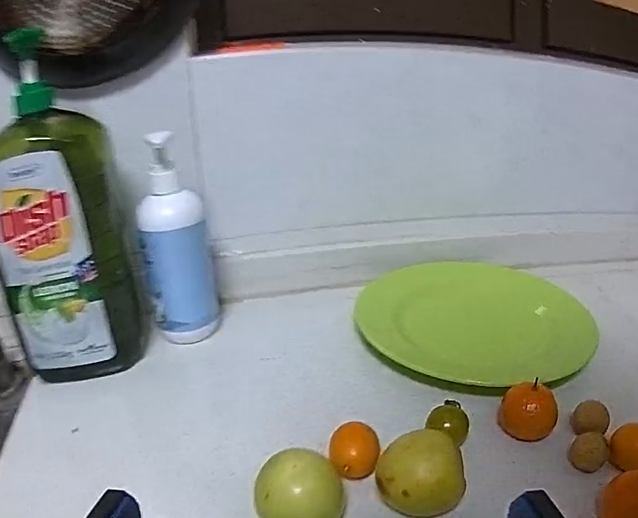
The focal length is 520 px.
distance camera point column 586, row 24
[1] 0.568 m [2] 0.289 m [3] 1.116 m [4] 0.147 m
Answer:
[1] 0.568 m
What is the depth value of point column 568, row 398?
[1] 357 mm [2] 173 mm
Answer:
[1] 357 mm
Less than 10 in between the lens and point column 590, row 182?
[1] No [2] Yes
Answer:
[1] No
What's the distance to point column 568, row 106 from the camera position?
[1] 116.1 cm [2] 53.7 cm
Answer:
[2] 53.7 cm
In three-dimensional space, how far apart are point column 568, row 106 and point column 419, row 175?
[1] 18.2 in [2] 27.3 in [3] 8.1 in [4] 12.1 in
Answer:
[3] 8.1 in
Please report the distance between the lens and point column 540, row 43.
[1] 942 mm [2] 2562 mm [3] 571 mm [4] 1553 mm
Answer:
[3] 571 mm
